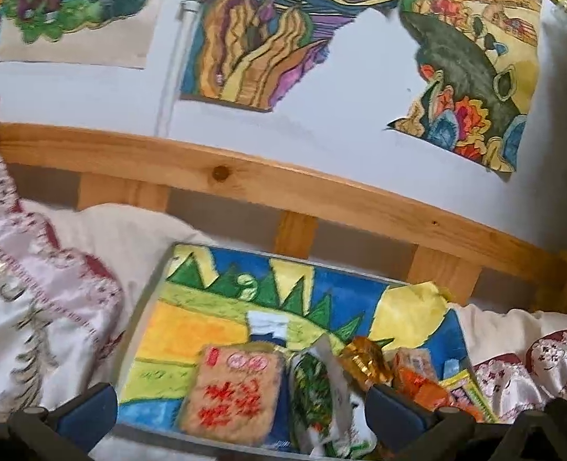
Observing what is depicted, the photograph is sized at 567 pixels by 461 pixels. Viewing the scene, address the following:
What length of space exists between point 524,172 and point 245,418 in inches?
23.22

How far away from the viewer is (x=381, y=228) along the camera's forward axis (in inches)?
19.68

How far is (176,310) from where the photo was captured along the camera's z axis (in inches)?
15.80

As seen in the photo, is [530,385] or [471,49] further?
[471,49]

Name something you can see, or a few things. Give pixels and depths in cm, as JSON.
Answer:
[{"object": "green-and-white packet", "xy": [315, 398], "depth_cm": 29.3}, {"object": "gold foil wrapper", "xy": [365, 362], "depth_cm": 35.4}]

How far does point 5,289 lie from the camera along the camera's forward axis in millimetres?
286

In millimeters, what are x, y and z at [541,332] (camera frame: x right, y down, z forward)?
(348, 117, 423)

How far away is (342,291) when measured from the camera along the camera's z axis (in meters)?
0.48

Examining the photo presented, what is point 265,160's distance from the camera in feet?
1.56

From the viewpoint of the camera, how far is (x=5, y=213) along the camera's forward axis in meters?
0.34

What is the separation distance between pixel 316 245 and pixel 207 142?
20.4 centimetres

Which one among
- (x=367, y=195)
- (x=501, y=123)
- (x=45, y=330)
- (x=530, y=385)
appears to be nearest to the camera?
(x=45, y=330)

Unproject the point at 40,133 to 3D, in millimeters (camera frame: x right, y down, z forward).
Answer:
(-311, -140, 429)

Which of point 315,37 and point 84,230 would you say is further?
point 315,37

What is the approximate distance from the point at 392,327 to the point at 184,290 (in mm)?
256

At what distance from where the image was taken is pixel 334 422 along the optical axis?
26.7cm

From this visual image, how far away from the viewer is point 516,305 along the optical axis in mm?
565

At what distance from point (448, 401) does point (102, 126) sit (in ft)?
1.76
